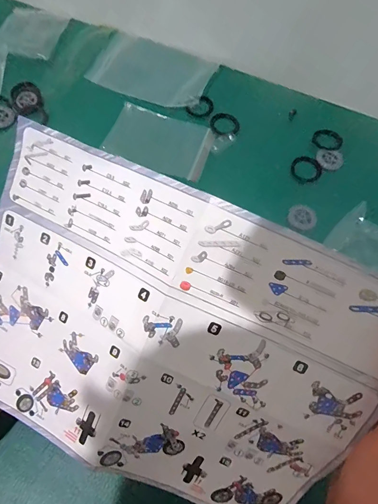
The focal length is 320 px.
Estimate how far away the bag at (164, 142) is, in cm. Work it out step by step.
Endpoints: (111, 128), (207, 158)
Physical size ≈ 12.7 cm
Size in pixels = √((207 - 111)² + (158 - 128)²) = 101 px
Distance = focal length · physical size / size in pixels = 320 · 12.7 / 101 = 40.2 cm
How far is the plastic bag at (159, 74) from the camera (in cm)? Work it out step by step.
Endpoints: (98, 55), (203, 91)
Physical size ≈ 15.3 cm
Size in pixels = √((203 - 98)² + (91 - 55)²) = 111 px
Distance = focal length · physical size / size in pixels = 320 · 15.3 / 111 = 44.1 cm
